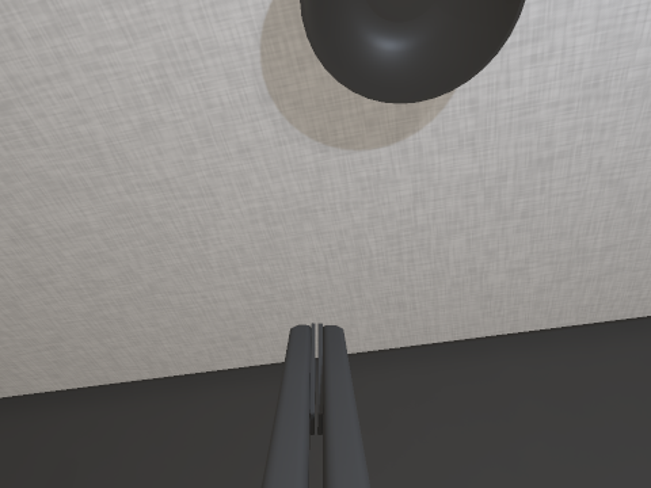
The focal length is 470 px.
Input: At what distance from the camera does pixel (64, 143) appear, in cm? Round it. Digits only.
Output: 47
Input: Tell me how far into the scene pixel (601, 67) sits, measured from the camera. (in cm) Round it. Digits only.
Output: 43
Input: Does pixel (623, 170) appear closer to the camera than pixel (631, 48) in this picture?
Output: No.
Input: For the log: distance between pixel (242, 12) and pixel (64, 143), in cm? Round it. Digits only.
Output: 23
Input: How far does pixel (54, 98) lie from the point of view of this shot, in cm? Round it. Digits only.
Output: 44
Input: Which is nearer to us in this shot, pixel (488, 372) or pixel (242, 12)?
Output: pixel (242, 12)
